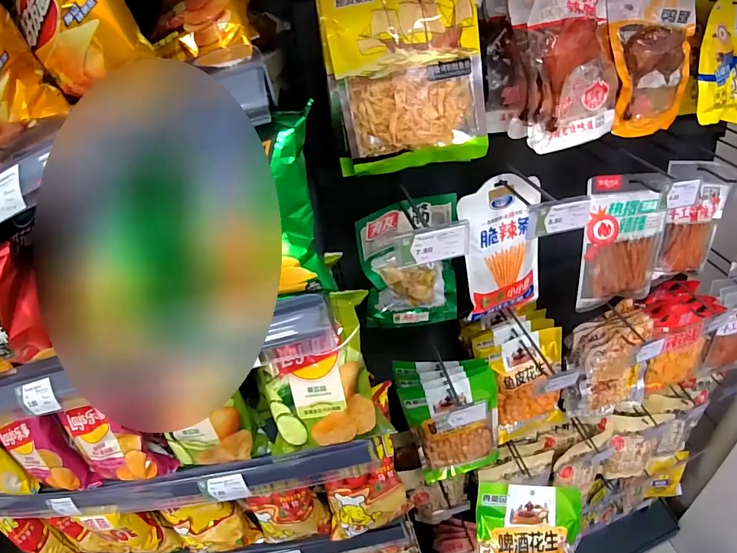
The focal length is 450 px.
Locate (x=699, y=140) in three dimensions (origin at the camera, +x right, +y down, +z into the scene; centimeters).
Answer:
(67.7, -30.4, 73.6)

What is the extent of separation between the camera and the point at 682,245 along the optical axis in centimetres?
68.8

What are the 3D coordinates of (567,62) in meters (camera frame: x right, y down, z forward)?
(0.220, -0.255, 0.451)

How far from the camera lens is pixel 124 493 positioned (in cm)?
54.7

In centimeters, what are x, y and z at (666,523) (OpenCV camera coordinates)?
(98.1, 85.9, 113.2)

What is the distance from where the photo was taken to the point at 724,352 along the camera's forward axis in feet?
2.690

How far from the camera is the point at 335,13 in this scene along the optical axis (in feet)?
1.439

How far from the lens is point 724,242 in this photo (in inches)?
26.59

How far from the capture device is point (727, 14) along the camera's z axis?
0.443 meters

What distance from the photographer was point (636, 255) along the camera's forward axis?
2.153ft

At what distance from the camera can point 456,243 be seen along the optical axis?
0.478 meters

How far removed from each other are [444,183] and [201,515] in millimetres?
676

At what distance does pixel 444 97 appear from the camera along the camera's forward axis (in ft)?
1.591
